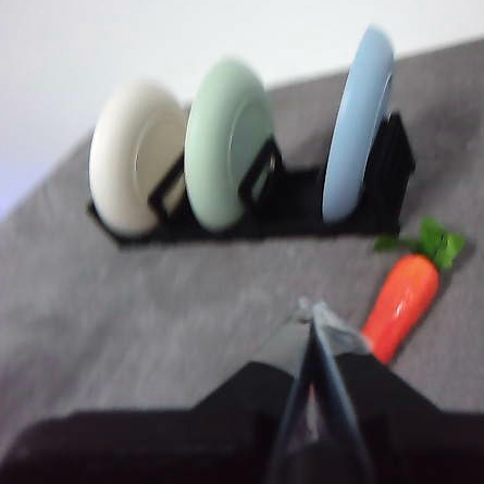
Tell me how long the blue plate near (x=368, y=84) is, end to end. 176 mm
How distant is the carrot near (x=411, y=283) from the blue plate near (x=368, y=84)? 168 mm
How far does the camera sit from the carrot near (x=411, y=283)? 409 mm
